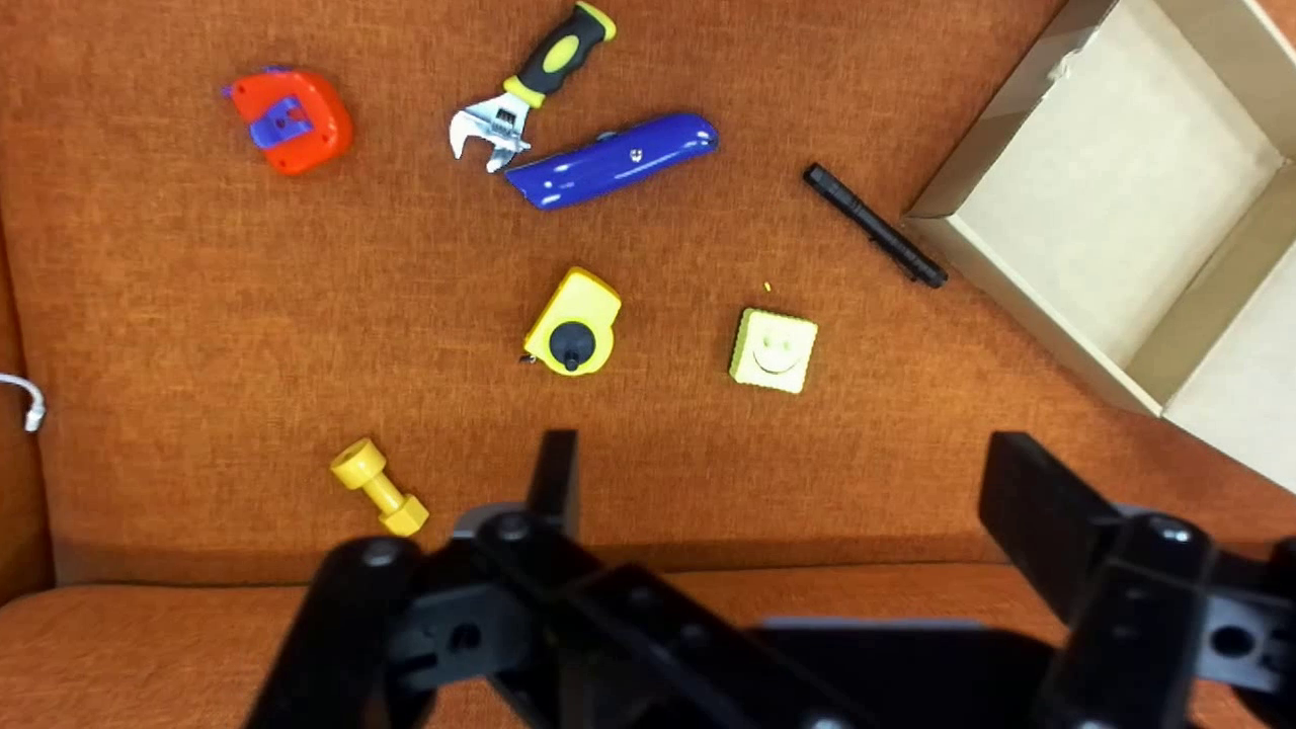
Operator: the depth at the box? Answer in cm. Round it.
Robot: 55 cm
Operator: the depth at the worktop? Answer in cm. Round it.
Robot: 46 cm
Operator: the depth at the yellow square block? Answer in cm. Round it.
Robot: 51 cm
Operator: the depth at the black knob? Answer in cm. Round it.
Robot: 47 cm
